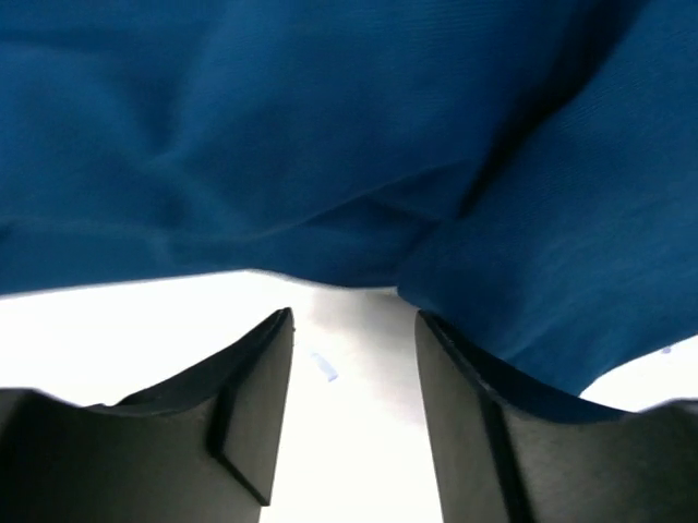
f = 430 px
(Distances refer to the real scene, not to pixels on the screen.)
- est. distance the spot at <410, 507> to the spot at <456, 437>: 13.4 centimetres
- est. distance the spot at <33, 316> to the spot at <493, 421>: 24.5 centimetres
- est. distance the spot at <195, 451> to the spot at <129, 367>: 18.1 centimetres
- measured depth of the spot at <410, 507>: 20.3 centimetres
- the spot at <33, 316> distance to camera: 22.2 centimetres
- closest between the spot at <493, 421> and the spot at <129, 367>: The spot at <493, 421>
